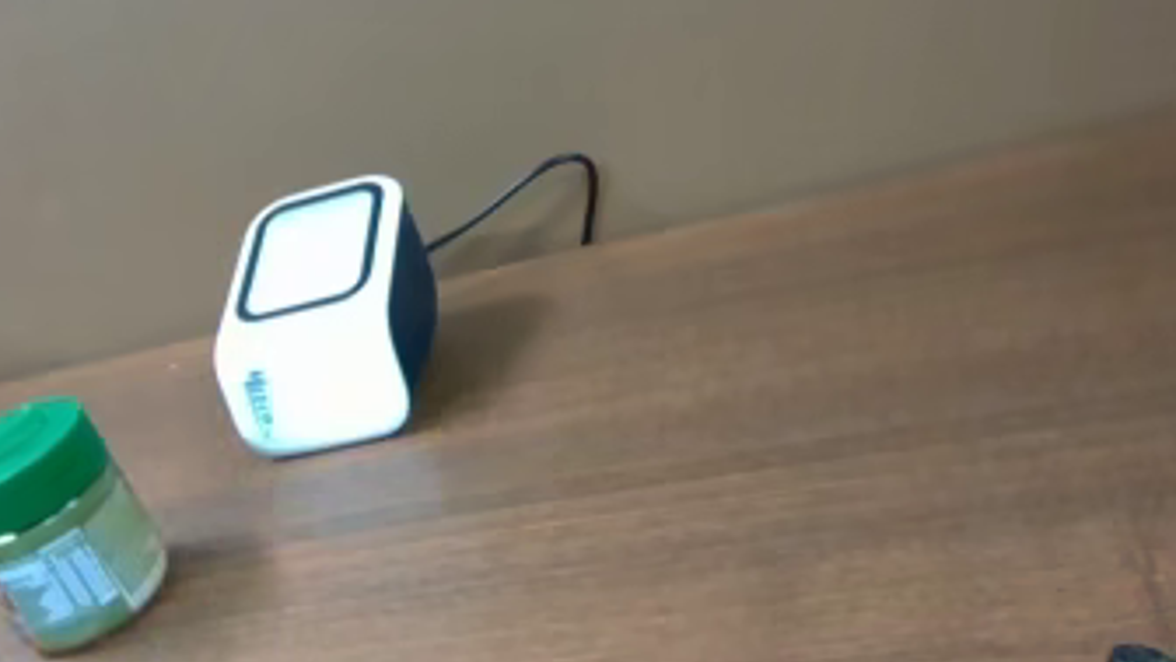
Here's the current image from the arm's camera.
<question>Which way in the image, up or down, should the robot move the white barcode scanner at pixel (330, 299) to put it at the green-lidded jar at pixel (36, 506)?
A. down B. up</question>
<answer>A</answer>
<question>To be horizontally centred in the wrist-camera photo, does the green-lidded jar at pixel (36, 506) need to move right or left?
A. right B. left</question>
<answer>A</answer>
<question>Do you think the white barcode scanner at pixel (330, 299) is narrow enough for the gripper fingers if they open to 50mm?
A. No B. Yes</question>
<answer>A</answer>
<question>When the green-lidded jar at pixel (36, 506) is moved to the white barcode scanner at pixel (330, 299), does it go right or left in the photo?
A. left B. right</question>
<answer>B</answer>
